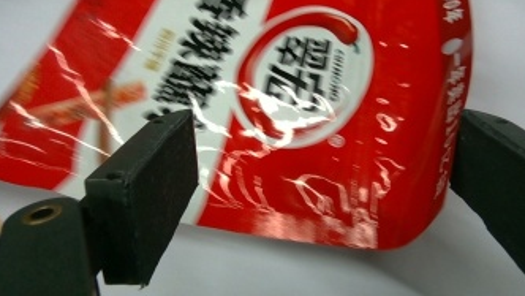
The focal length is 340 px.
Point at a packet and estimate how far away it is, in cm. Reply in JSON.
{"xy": [313, 59], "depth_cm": 16.1}
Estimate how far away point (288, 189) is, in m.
0.128
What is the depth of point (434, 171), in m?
0.116
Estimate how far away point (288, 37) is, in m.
0.175
